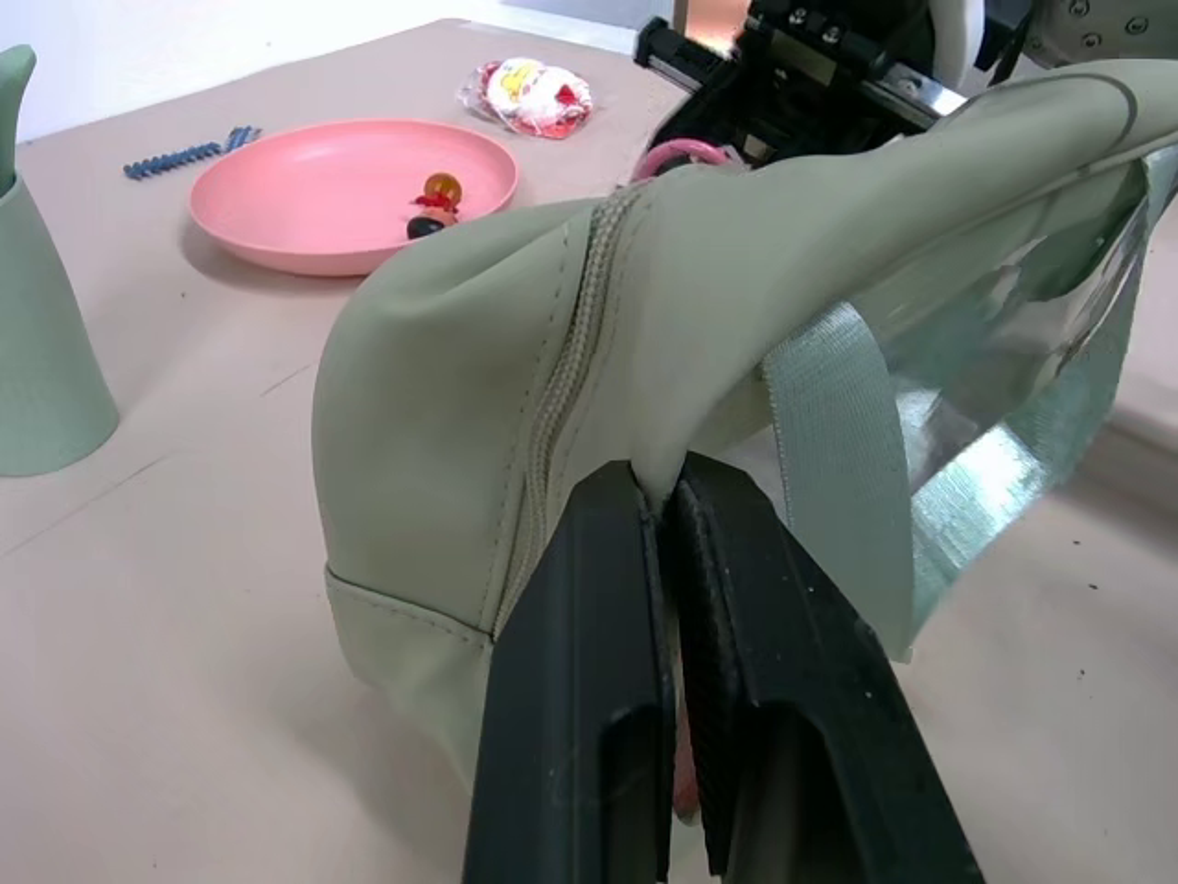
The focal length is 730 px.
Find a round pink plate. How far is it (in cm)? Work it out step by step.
Position in the image: (313, 201)
Edges: (196, 220), (518, 174)
Size in the image = sqrt((518 - 196)^2 + (220 - 174)^2) = 325 px
True size: about 19.0 cm
Depth = focal length * true size / size in the image = 730 * 19.0 / 325 = 42.7 cm
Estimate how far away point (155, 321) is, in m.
0.364
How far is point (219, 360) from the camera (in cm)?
34.2
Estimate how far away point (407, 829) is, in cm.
19.1
